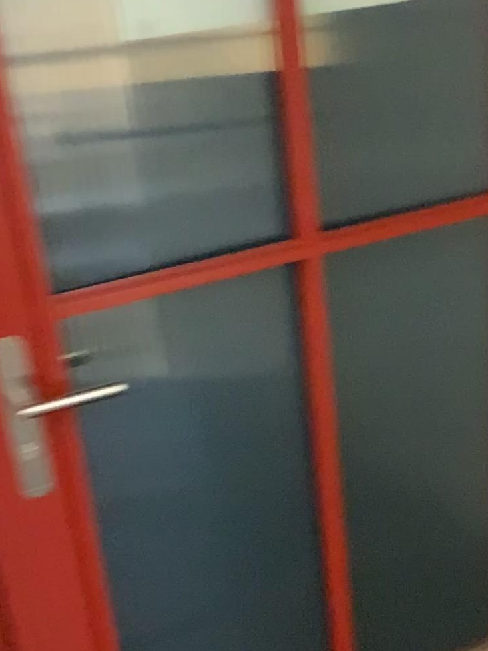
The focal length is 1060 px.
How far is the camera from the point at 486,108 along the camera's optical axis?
163 centimetres

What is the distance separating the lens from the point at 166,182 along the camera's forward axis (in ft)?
4.72

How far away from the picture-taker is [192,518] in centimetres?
162

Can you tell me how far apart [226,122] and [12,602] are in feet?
2.38

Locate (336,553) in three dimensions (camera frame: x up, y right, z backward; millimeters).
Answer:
(-365, 148, -1678)

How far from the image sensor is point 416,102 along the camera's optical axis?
1590 mm

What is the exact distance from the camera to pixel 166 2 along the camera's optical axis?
138cm

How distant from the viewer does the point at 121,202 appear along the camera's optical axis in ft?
4.66

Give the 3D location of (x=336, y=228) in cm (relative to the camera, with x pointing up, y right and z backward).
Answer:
(14, 14, -157)

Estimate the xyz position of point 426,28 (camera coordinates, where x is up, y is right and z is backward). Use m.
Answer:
(0.43, 0.27, -1.56)

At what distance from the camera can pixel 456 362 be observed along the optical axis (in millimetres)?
1778

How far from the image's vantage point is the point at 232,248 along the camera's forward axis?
4.89 feet

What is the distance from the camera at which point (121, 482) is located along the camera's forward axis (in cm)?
154

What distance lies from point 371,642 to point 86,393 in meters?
0.75
